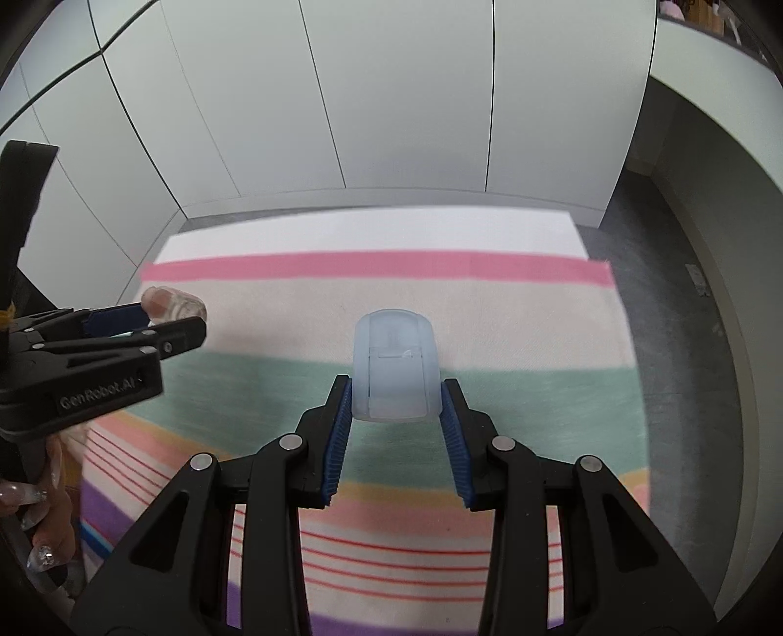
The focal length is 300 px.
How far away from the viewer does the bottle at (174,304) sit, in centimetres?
Somewhere near 15.7 centimetres.
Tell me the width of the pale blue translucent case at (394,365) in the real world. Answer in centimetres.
Around 3.5 centimetres across.
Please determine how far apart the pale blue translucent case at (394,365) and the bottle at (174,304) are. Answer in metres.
approx 0.147 metres
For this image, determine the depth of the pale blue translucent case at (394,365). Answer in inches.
Maybe 4.8 inches.
